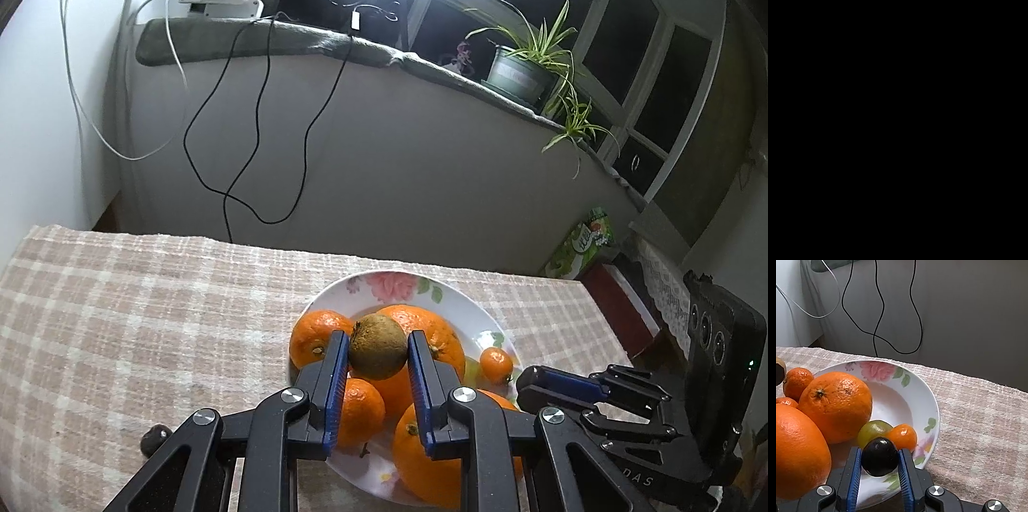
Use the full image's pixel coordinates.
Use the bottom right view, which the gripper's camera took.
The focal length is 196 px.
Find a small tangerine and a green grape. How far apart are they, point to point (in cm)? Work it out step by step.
Small tangerine: pixel (903, 437), depth ≈ 14.7 cm
Green grape: pixel (873, 430), depth ≈ 16.6 cm
Difference across the image ≈ 2.4 cm
Depth difference = 16.6 − 14.7 = 1.9 cm
Total distance = √(difference across the image² + depth difference²) = √(2.4² + 1.9²) = 3.1 cm
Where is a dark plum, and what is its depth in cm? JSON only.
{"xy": [879, 461], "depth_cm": 11.5}
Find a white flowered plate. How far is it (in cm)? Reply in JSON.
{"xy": [920, 397], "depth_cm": 19.1}
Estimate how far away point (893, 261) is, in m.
0.39
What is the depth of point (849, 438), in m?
0.17
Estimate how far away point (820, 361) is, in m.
0.32
